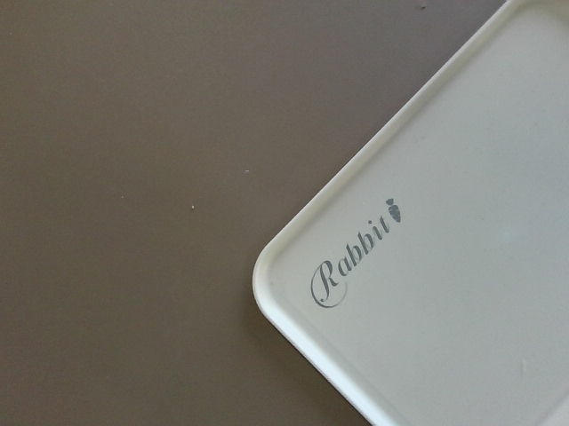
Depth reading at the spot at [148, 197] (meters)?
around 0.297 metres
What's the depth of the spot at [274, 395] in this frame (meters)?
around 0.282 metres
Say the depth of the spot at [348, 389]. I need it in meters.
around 0.270 metres
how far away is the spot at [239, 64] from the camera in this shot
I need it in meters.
around 0.299 metres
